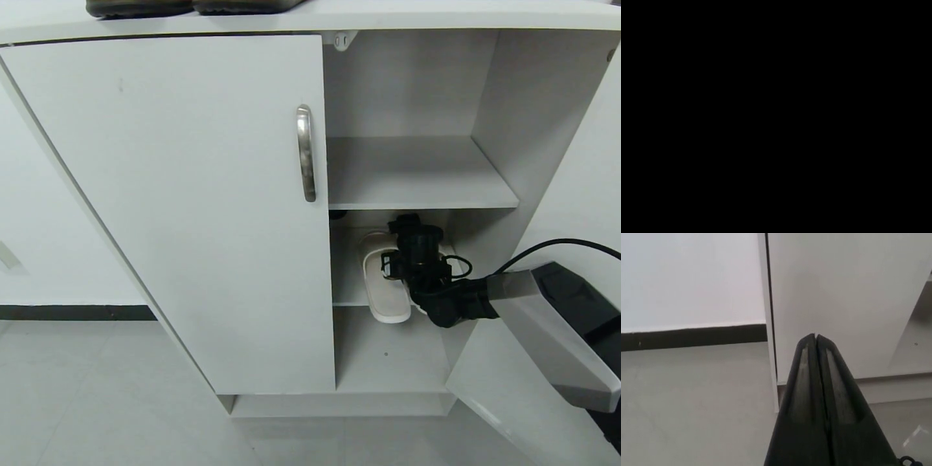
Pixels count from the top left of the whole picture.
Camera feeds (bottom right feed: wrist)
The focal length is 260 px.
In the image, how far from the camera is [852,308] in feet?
1.469

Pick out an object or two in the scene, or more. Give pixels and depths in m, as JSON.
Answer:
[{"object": "grey tiled floor", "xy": [660, 414], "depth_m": 0.737}]

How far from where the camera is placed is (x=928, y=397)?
0.738m

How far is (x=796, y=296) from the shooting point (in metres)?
0.419

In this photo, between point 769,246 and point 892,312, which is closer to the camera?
point 769,246

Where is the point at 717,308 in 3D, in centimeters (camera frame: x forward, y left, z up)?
(78.8, 17.6, 12.2)

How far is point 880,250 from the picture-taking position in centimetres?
37.1

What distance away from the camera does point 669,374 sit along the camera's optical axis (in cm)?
81.8

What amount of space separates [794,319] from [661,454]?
0.504 m

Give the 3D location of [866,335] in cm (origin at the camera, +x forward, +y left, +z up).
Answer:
(50.2, -18.0, 2.8)

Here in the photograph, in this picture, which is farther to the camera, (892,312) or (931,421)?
(931,421)

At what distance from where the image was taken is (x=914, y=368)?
619mm

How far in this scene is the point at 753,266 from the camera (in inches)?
27.18

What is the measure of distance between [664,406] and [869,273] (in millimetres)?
650

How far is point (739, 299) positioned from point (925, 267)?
0.510m

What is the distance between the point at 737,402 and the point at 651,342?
1.159 ft

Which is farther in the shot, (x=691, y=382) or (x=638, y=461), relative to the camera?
(x=691, y=382)

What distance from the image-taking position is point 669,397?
30.25 inches
